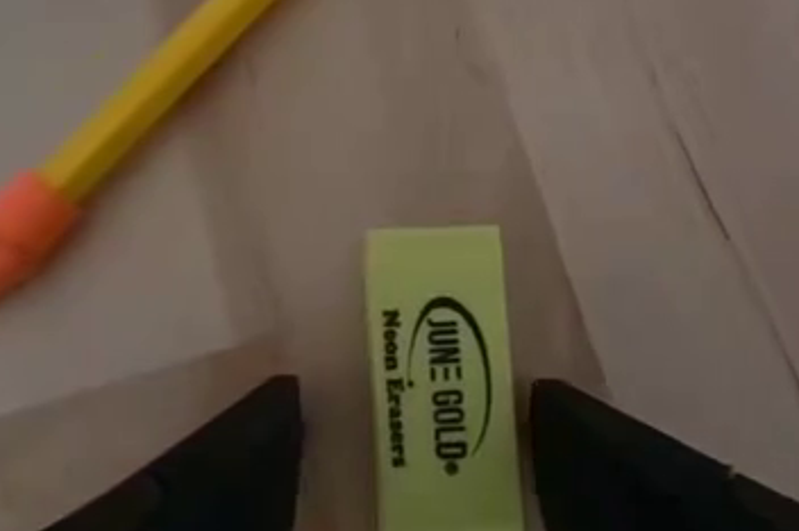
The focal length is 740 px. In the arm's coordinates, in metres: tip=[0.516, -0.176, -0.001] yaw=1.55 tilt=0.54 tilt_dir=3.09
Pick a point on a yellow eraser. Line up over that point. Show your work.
Yellow eraser: pixel (439, 398)
Spot straight below the gripper: (427, 420)
Offset right in the image ≈ 0.001 m
Offset up in the image ≈ 0.003 m
Image right, in the arm's axes = (cos(yaw), sin(yaw)) = (cos(1.55), sin(1.55)) = (0.021, 1.000)
Image up, in the arm's axes = (-sin(yaw), cos(yaw)) = (-1.000, 0.021)
Move = offset right × image right + offset up × image up = 0.001 × (0.021, 1.000) + 0.003 × (-1.000, 0.021) = (-0.003, 0.001) m
Target = tip + move = (0.516, -0.176) + (-0.003, 0.001) = (0.513, -0.175) m
Length of the move = √((-0.003)² + 0.001²) = 0.003 m
Lined up to begin with (within 0.02 m)? 0.003 < 0.02, so yes
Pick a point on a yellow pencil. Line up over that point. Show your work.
Yellow pencil: pixel (196, 62)
Spot straight below the gripper: (427, 420)
Offset right in the image ≈ -0.034 m
Offset up in the image ≈ 0.050 m
Image right, in the arm's axes = (cos(yaw), sin(yaw)) = (cos(1.55), sin(1.55)) = (0.021, 1.000)
Image up, in the arm's axes = (-sin(yaw), cos(yaw)) = (-1.000, 0.021)
Move = offset right × image right + offset up × image up = -0.034 × (0.021, 1.000) + 0.050 × (-1.000, 0.021) = (-0.051, -0.033) m
Target = tip + move = (0.516, -0.176) + (-0.051, -0.033) = (0.465, -0.209) m
Length of the move = √((-0.051)² + (-0.033)²) = 0.061 m
Lined up to begin with (within 0.02 m)? 0.061 ≥ 0.02, so no
